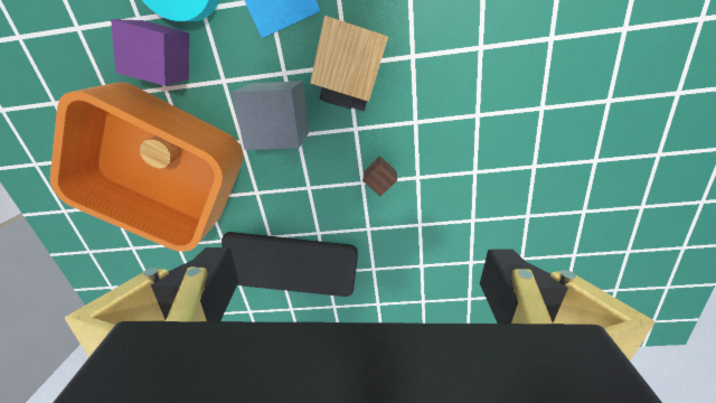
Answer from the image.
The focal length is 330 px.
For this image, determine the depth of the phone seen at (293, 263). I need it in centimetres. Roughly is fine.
Roughly 37 cm.

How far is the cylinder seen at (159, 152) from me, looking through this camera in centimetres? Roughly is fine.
30 cm from the camera.

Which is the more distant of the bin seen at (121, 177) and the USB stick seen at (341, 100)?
The more distant is the bin.

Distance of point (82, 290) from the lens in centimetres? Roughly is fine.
I'd say 42 cm.

